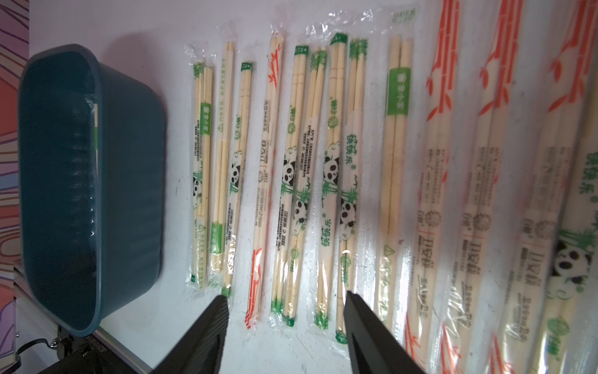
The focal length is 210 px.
1. What's the fingertip-to-target distance if the target is the teal storage box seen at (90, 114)?
Options: 60cm | 36cm | 22cm
36cm
